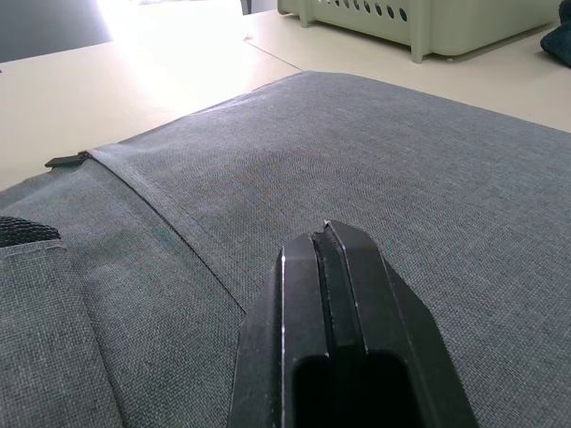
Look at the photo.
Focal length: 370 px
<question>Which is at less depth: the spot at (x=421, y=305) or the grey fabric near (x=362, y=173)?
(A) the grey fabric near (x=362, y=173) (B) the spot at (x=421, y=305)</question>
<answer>(B)</answer>
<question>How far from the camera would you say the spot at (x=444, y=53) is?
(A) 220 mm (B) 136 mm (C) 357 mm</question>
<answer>(C)</answer>
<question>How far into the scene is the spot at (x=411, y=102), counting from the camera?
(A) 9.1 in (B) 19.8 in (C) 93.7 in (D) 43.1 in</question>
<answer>(A)</answer>
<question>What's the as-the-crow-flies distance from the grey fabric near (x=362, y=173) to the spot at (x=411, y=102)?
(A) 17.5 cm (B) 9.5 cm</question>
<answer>(B)</answer>
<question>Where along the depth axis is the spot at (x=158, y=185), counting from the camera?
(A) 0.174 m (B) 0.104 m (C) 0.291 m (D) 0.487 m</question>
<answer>(A)</answer>
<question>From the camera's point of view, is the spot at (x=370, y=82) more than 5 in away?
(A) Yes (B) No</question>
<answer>(A)</answer>
